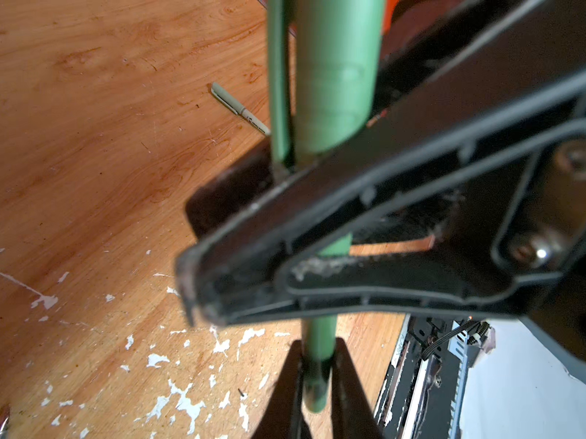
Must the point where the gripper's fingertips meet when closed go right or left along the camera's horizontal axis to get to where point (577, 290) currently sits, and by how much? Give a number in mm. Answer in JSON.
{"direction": "right", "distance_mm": 56}

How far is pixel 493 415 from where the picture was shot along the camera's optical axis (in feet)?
1.19

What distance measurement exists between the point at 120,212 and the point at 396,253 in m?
0.32

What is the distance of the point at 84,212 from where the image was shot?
0.28 metres

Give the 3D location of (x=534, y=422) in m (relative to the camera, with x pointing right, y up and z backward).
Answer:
(0.399, -0.315, -0.383)

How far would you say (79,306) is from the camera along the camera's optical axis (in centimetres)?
25.3

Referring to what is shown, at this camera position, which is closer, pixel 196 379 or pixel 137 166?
pixel 196 379

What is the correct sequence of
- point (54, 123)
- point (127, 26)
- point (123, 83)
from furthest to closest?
1. point (127, 26)
2. point (123, 83)
3. point (54, 123)

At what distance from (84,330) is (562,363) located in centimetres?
77.9

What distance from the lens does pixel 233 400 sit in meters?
0.27

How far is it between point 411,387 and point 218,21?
25.21 inches

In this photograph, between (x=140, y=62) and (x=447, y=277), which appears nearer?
(x=447, y=277)

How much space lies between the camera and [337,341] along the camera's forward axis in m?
0.09

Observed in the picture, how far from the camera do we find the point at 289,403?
0.07 metres

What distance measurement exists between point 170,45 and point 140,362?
1.332ft

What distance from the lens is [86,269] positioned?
264mm

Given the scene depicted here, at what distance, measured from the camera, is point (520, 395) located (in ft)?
1.29

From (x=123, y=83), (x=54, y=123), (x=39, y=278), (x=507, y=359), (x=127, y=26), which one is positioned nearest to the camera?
(x=39, y=278)

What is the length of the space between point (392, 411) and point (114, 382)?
12.35 inches

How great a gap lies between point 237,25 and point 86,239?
1.376 feet

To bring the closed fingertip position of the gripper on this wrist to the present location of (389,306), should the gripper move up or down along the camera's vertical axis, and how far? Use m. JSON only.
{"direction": "up", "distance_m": 0.029}

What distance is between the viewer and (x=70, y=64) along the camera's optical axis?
0.33 m

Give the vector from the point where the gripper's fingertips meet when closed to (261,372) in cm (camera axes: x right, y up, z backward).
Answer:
(-4.1, -11.0, -18.7)

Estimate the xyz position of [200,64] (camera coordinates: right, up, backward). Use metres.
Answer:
(-0.144, 0.231, -0.400)

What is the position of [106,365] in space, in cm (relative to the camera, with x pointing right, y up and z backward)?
(-16.7, -12.3, -24.5)

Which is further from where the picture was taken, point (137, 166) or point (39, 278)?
point (137, 166)

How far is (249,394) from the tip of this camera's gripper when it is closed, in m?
0.22
